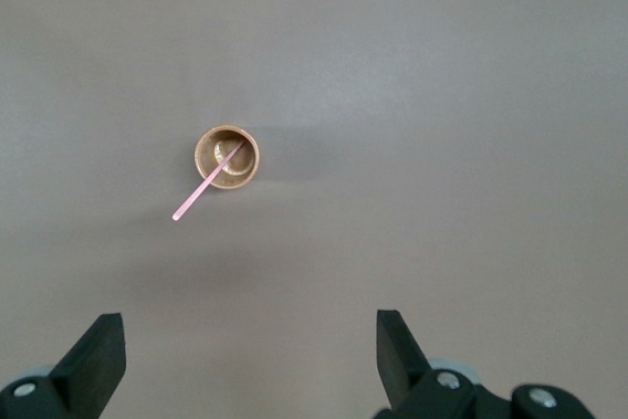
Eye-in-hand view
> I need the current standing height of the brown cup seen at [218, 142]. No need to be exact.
2 in
